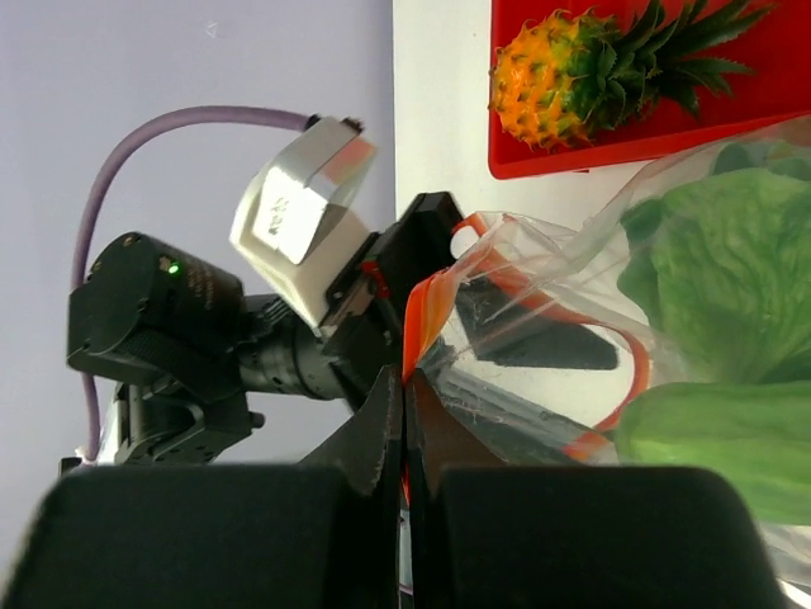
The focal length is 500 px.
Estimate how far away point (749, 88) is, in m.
0.30
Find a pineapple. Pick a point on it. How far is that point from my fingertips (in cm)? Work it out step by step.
Where the fingertips would meet: pixel (404, 374), depth: about 14.9 cm
Pineapple: pixel (575, 76), depth: about 34.1 cm
Ahead = object depth - fingertip depth = 34.1 - 14.9 = 19.2 cm
Right of the fingertips: about 11.6 cm
Down from the fingertips: about -18.0 cm
Total distance = sqrt(ahead^2 + right^2 + down^2) = sqrt(19.2^2 + 11.6^2 + (-18.0)^2) = 28.8 cm
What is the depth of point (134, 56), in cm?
69.6
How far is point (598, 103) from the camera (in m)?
0.34
